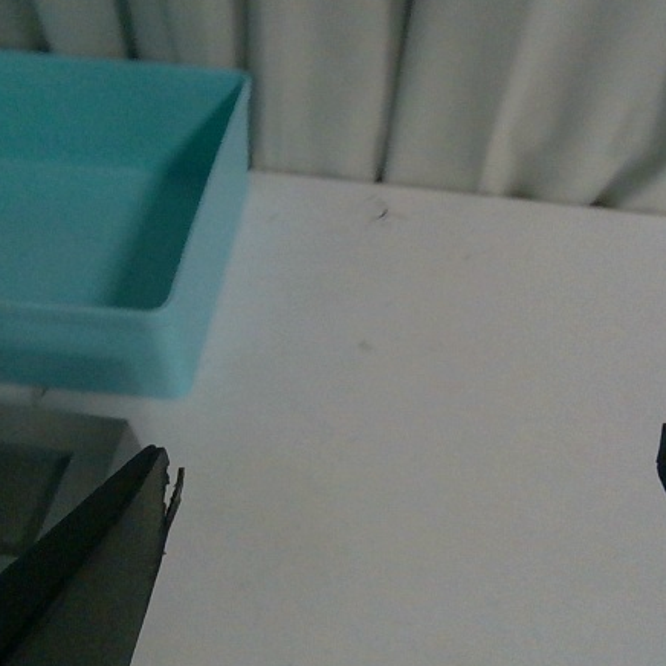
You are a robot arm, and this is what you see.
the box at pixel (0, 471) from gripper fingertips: 26.0 cm.
